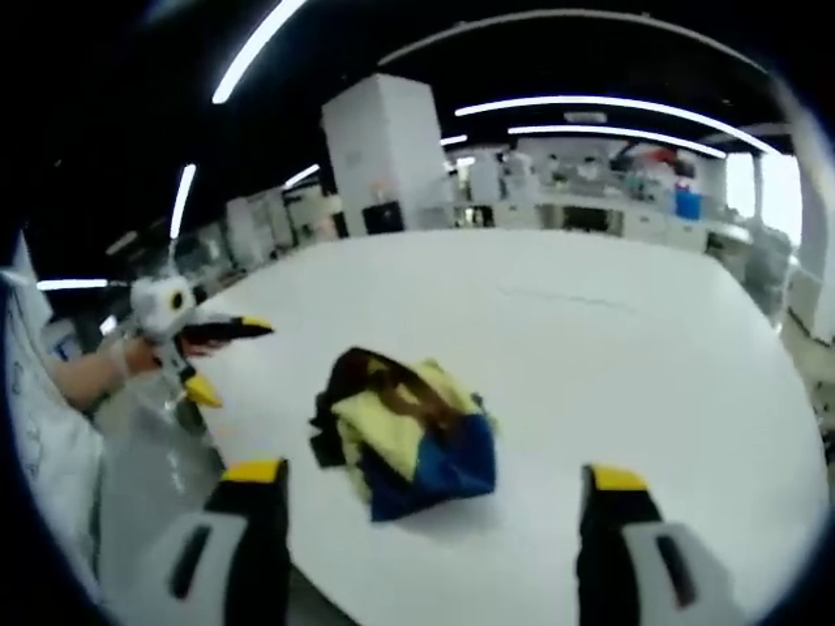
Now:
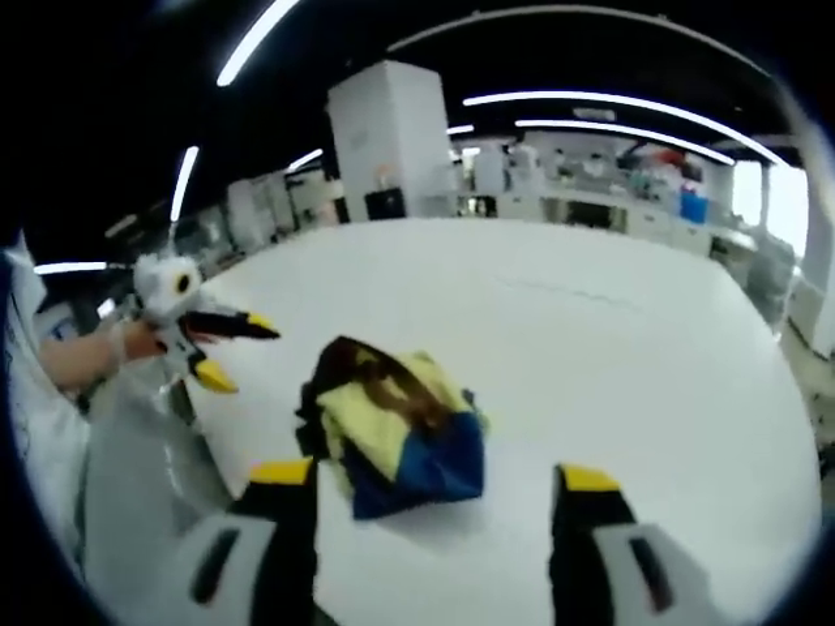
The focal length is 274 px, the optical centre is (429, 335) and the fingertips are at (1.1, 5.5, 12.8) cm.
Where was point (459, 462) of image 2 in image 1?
[472, 460]
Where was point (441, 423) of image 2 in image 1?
[452, 425]
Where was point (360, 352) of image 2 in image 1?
[372, 362]
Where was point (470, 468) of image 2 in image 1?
[482, 466]
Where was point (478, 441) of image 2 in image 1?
[488, 441]
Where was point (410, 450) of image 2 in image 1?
[425, 452]
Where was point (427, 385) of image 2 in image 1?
[437, 390]
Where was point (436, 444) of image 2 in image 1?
[449, 445]
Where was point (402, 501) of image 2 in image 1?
[420, 501]
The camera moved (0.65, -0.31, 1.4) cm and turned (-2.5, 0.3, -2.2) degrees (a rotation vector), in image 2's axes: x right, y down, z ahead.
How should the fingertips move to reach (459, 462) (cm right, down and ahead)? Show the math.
Same point in image 1: (472, 460)
Lens distortion: too large to triangulate
Depth by eye ≈ 18.0 cm
Right of the camera ≈ 2.1 cm
Down from the camera ≈ 9.0 cm
From the fingertips = (right, down, depth) - fingertips = (2.1, 9.0, 18.0) - (1.1, 5.5, 12.8) = (1.0, 3.5, 5.2) cm
If I closed now, would that point be between the fingertips? no
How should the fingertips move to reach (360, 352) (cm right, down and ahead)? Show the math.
Same point in image 1: (372, 362)
Lens distortion: small
With the camera's turn undone = (372, 362) rotated by (2.5, -0.3, 2.2) degrees = (370, 348)
Parallax in x = 370 - 360 = 10 px
Pixels from centre = 370 - 429 = -59 px
Depth = (focal length * move right - pixels from centre * move ahead) / parallax = (274 * 0.65 - (-59) * 1.4) / 10 = (178.1 - (-82.6)) / 10 = 260.7 / 10 = 26.1 cm
Right of the camera ≈ -6.7 cm
Down from the camera ≈ 1.7 cm
From the fingertips = (right, down, depth) - fingertips = (-6.7, 1.7, 26.1) - (1.1, 5.5, 12.8) = (-7.8, -3.8, 13.3) cm
If I closed now, would that point be between the fingertips? no
